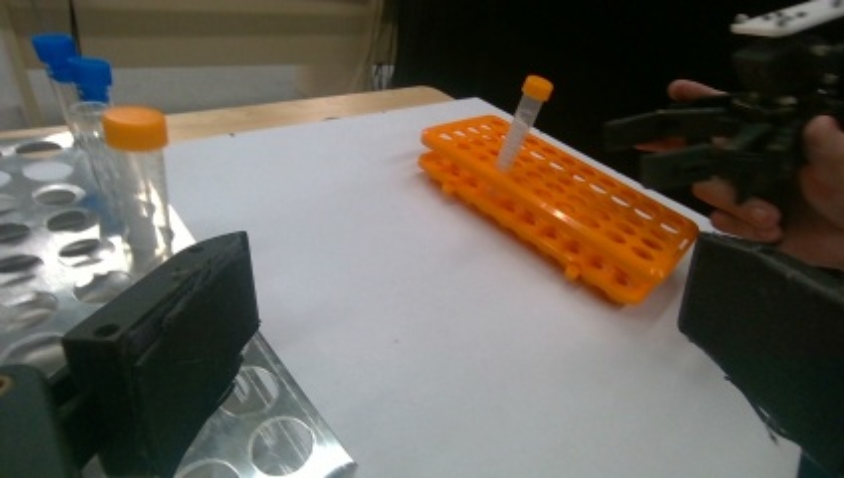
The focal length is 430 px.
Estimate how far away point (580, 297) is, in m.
0.34
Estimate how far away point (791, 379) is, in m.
0.07
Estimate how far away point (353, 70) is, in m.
1.87
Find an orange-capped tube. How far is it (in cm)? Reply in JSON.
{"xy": [538, 88], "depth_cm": 32.8}
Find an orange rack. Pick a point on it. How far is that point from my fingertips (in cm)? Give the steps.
Where the fingertips would meet: at (460, 246), depth ~ 11.2 cm
Orange rack: at (616, 239), depth ~ 33.7 cm
Ahead = object depth - fingertip depth = 33.7 - 11.2 = 22.5 cm
Right of the fingertips ~ 14.2 cm
Down from the fingertips ~ -0.1 cm
Straight-line distance = sqrt(ahead**2 + right**2 + down**2) = sqrt(22.5**2 + 14.2**2 + (-0.1)**2) = 26.6 cm
